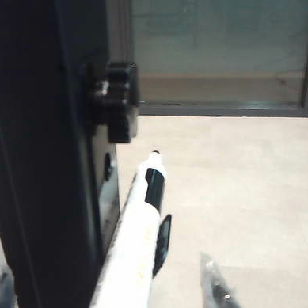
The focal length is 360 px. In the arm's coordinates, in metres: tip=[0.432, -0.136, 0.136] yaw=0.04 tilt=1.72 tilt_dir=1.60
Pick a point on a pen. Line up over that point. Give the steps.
Pen: pixel (130, 266)
Going straight down, the gripper lands at: (107, 282)
Offset right in the picture ≈ 0.006 m
Offset up in the picture ≈ 0.006 m
Picture right, in the arm's axes = (cos(yaw), sin(yaw)) = (cos(0.04), sin(0.04)) = (0.999, 0.040)
Picture up, in the arm's axes = (-sin(yaw), cos(yaw)) = (-0.040, 0.999)
Move = offset right × picture right + offset up × picture up = 0.006 × (0.999, 0.040) + 0.006 × (-0.040, 0.999) = (0.006, 0.006) m
Goal = tip + move = (0.432, -0.136) + (0.006, 0.006) = (0.438, -0.130) m
Distance to move = √(0.006² + 0.006²) = 0.008 m
Already lined up (within 0.02 m)? 0.008 < 0.02, so yes
